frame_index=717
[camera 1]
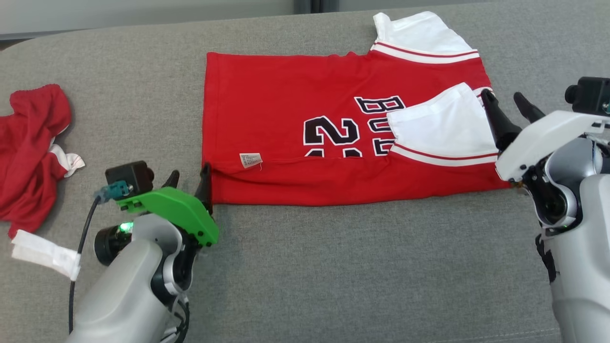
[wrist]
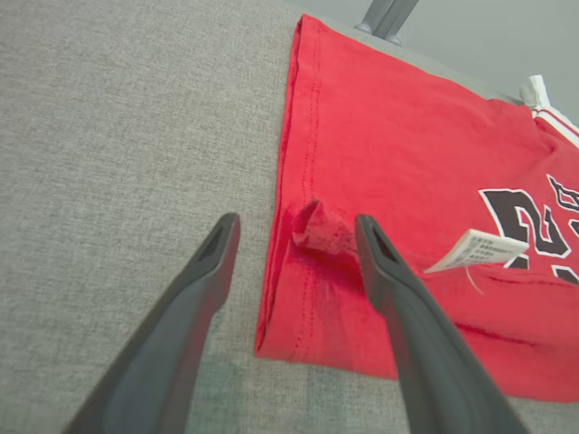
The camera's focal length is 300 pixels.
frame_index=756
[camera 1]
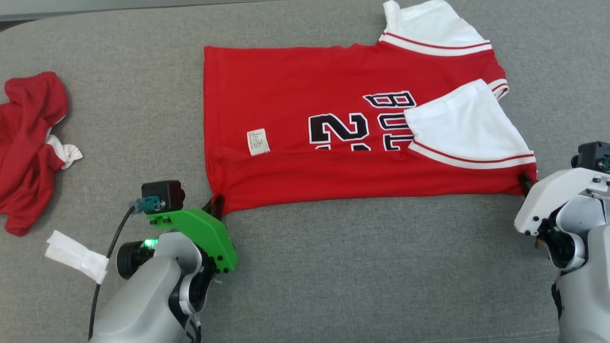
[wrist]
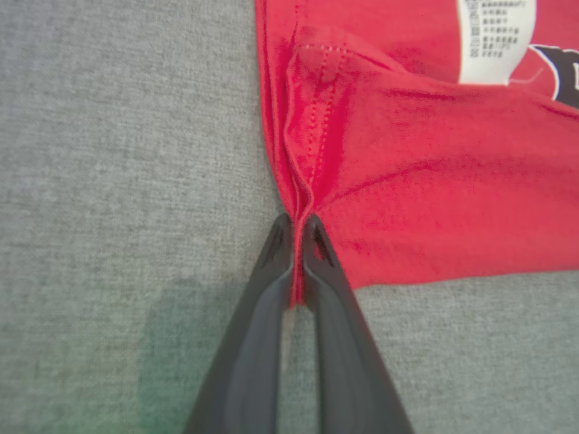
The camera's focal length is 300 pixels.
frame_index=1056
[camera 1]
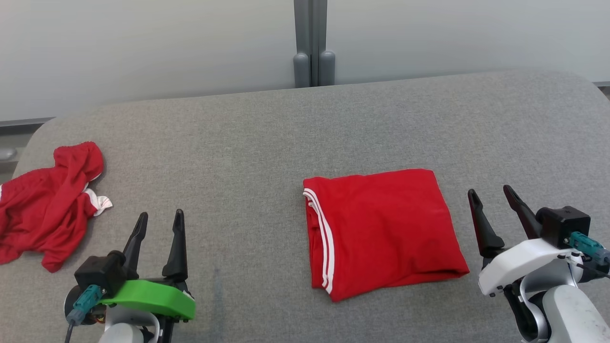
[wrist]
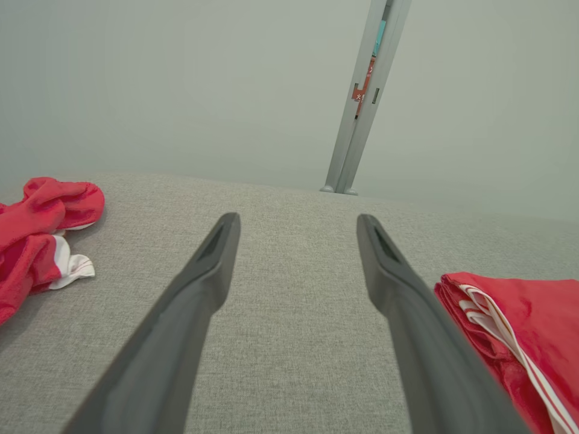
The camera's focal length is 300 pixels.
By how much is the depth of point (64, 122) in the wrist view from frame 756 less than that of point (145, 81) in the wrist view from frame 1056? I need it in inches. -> 21.0 in.
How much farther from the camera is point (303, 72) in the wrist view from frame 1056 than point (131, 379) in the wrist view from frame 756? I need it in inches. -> 21.8 in.
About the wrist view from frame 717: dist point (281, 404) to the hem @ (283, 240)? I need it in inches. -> Approximately 2.7 in.
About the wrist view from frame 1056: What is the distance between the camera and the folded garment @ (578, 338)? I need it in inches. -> Approximately 9.1 in.
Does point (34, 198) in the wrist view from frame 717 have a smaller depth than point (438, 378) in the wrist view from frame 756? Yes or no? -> No.
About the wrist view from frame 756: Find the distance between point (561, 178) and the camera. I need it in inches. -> Approximately 4.7 in.
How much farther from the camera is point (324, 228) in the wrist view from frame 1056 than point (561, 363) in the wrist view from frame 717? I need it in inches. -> 7.8 in.
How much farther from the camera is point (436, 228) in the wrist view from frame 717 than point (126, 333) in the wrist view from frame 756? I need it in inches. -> 4.0 in.
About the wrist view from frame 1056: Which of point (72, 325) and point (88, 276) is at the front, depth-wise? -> Point (72, 325).
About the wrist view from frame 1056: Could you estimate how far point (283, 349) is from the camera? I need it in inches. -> Approximately 8.6 in.
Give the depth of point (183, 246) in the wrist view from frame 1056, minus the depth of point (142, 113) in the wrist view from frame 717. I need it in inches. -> 5.5 in.
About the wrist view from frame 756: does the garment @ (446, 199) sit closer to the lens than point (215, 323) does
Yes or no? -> No.
